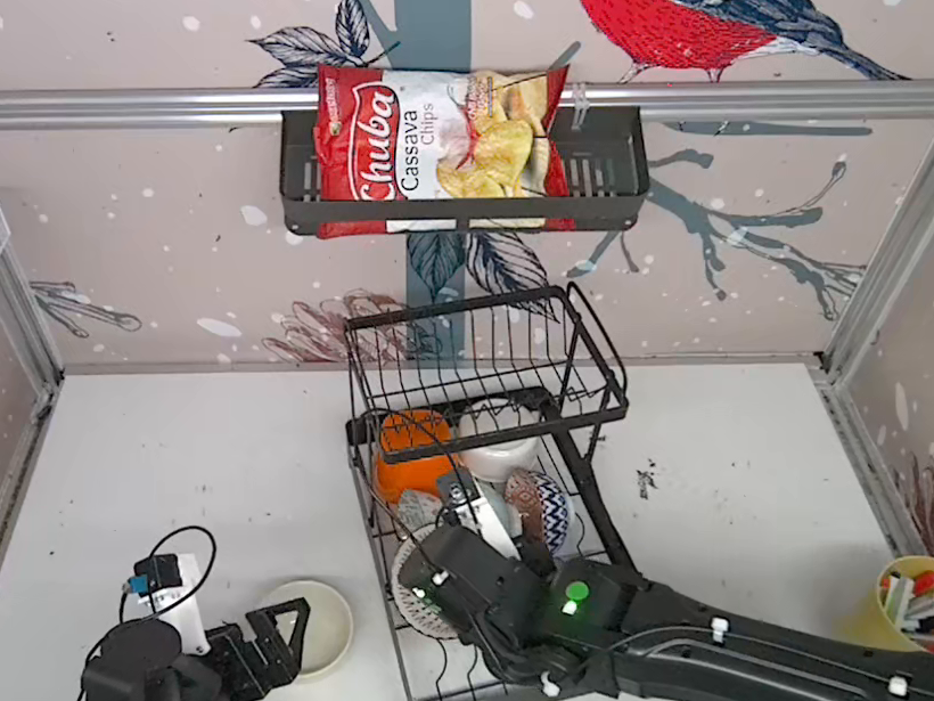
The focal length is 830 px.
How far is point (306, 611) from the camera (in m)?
0.761
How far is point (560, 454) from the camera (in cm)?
109.5
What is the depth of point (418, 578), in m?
0.589
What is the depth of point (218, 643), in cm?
68.8
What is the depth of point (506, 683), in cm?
61.4
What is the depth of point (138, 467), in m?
1.127
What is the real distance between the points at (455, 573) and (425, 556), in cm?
4.0
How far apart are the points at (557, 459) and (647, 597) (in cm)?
55.6
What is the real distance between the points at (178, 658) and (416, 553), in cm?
19.0
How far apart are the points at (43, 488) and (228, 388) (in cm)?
30.2
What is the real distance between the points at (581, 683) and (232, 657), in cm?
29.5
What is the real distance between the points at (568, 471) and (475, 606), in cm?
52.2
